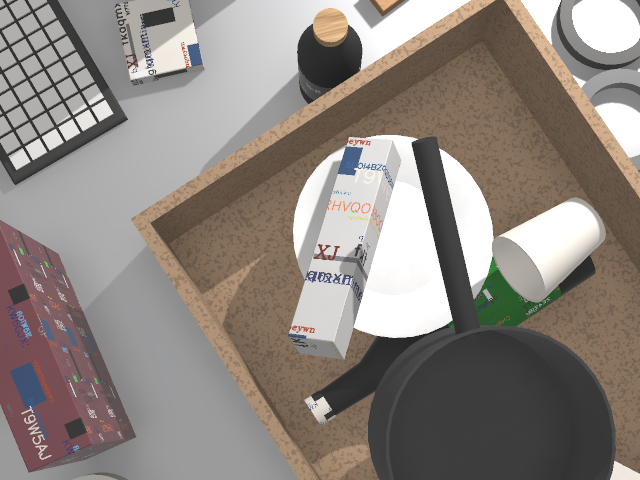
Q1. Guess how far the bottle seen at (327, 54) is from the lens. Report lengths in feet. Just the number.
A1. 4.4

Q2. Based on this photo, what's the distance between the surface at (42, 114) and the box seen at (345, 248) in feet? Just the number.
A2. 1.2

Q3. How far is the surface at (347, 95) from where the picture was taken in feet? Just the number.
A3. 4.4

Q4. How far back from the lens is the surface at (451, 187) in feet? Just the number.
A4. 4.7

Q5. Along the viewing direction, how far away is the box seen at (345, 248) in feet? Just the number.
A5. 4.4

